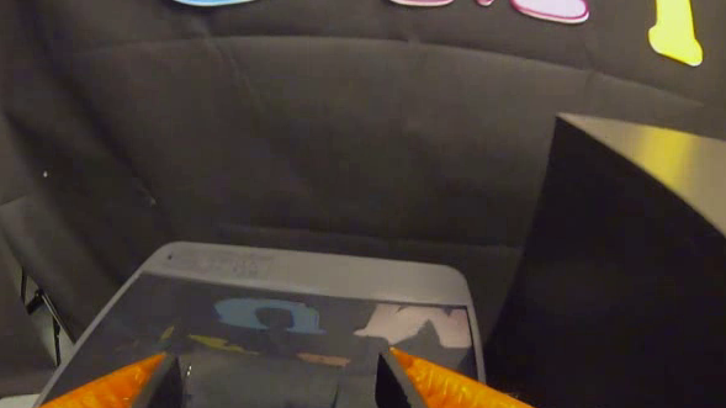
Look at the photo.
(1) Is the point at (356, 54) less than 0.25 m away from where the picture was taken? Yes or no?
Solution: no
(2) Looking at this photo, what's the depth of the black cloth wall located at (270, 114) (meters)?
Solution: 0.62 m or so.
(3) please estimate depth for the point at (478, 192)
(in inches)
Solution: It's 27 in away.
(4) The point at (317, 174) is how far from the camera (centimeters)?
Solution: Roughly 67 cm.
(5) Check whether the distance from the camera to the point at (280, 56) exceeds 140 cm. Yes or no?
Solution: no
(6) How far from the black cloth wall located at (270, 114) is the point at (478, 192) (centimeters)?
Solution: 38 cm
